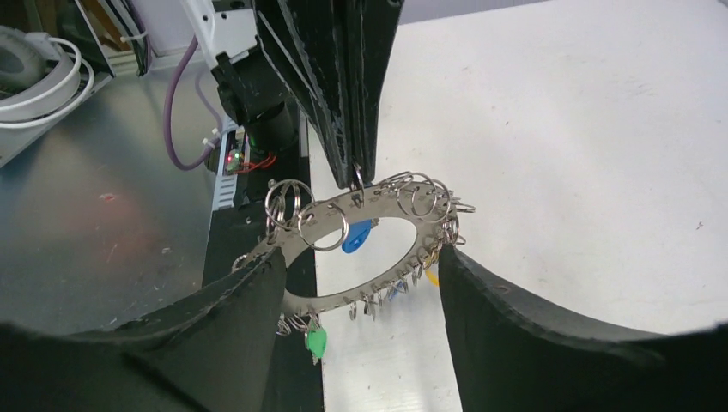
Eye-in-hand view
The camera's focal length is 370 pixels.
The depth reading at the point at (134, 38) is 65.2 centimetres.
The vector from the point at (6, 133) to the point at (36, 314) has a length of 33.4 centimetres.
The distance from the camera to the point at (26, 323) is 40.0 centimetres.
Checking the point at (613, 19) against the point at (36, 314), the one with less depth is the point at (36, 314).
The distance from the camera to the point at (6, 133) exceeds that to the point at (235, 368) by 46.9 centimetres.
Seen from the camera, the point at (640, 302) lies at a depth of 34.3 centimetres.
